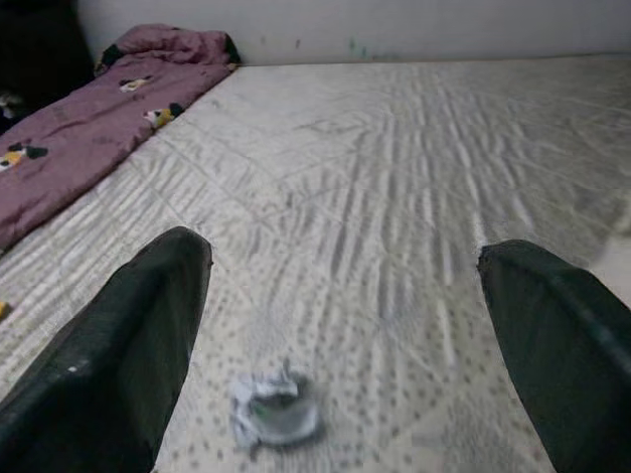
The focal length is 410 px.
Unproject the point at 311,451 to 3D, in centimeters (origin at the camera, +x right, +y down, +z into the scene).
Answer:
(-0.4, 18.9, 36.2)

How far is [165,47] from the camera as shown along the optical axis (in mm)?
1337

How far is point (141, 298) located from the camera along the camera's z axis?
6.7 cm

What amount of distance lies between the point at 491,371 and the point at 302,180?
1.488 ft

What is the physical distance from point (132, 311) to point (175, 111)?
1110 mm

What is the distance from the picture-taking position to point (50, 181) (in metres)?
0.789

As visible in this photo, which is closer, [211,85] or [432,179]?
[432,179]

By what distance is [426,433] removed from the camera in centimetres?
36.7

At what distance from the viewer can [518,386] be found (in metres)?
0.087

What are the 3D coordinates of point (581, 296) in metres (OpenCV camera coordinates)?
(0.045, 0.010, 0.070)

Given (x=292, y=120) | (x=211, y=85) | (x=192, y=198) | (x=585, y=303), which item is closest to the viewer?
(x=585, y=303)

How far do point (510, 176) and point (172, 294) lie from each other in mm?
736

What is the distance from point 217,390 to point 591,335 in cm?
40.6

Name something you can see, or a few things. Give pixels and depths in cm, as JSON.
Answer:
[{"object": "wrapper", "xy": [276, 413], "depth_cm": 35.2}]

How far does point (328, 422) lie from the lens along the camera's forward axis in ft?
1.254

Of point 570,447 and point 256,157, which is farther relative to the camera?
point 256,157

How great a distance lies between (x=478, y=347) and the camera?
17.08 inches

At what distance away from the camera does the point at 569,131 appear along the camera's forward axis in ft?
2.716
